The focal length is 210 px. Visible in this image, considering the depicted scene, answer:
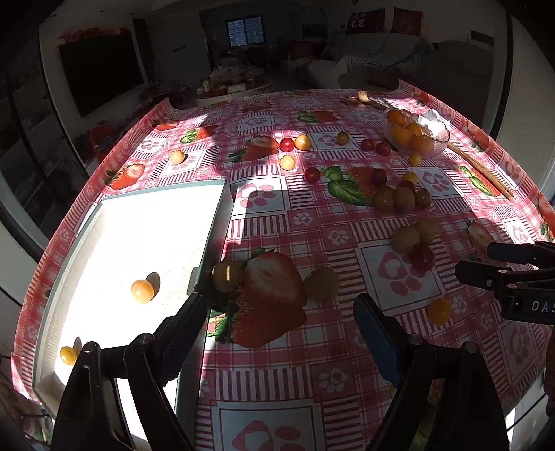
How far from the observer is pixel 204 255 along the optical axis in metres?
0.151

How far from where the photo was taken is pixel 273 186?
0.250 meters

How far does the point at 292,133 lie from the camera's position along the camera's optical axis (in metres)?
0.344

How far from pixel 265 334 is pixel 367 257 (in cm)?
10.7

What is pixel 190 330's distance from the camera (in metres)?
0.086

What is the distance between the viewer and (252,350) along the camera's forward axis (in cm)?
13.8

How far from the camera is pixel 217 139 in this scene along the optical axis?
14.22 inches

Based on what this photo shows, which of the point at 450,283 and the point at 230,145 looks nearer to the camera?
the point at 450,283

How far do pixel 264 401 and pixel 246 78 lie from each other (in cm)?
213.4

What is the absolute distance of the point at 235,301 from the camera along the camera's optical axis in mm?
164

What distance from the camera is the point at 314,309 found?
154 mm

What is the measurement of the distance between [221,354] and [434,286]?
18.5 centimetres

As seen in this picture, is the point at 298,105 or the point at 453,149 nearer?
the point at 453,149

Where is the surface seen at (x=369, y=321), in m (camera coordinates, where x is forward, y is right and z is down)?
(0.087, 0.041, 0.039)

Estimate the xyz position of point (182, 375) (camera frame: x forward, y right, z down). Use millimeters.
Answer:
(101, -59, 84)

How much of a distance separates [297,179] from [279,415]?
24.3cm

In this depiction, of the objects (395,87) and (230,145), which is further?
(395,87)

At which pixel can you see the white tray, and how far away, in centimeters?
(104, 208), 23.0 centimeters
